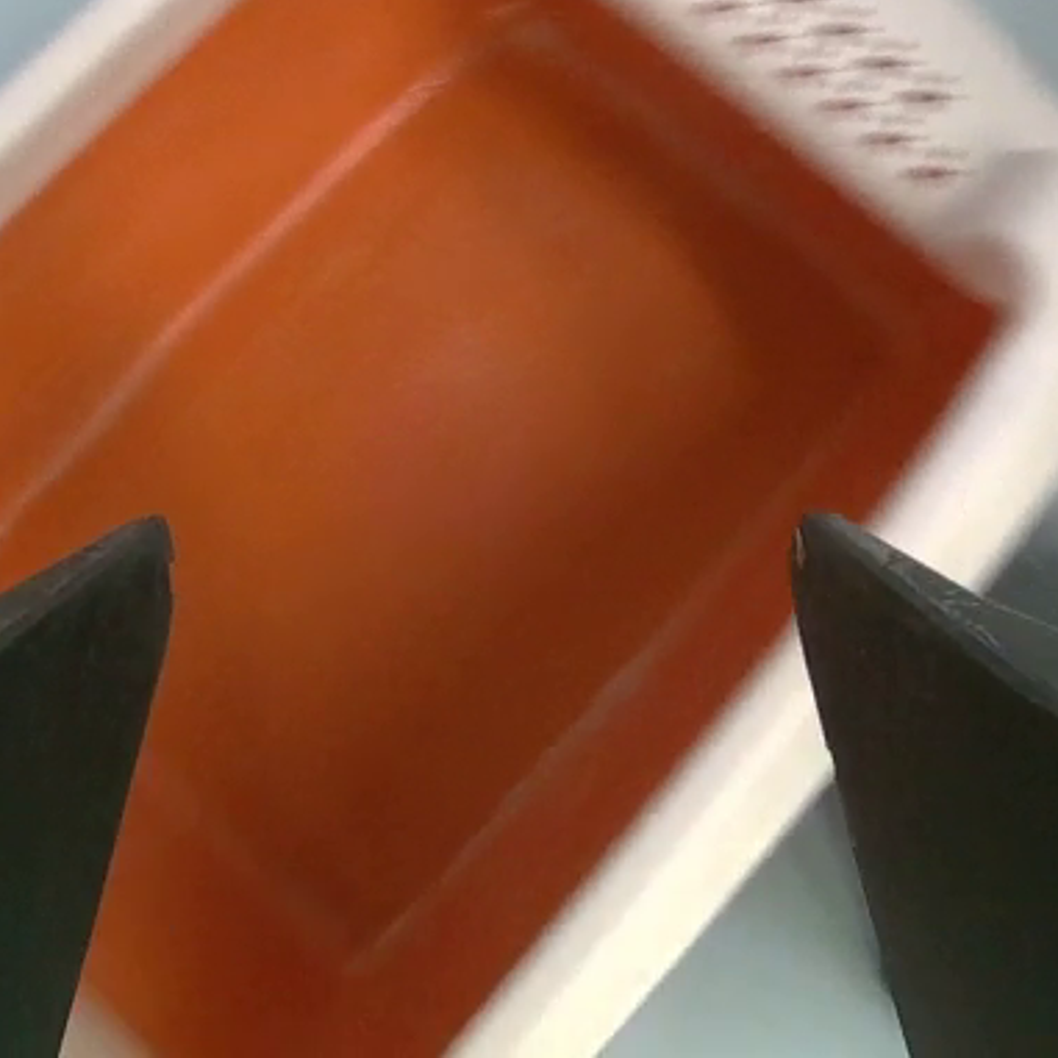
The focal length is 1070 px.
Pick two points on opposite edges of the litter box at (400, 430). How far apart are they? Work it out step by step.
Real span: about 25.3 cm
Edges: (3, 92), (818, 785)
Apparent span = sqrt((818 - 3)^2 + (785 - 92)^2) = 1070 px
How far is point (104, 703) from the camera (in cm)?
11.9
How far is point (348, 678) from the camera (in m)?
0.39
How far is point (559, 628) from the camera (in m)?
0.39
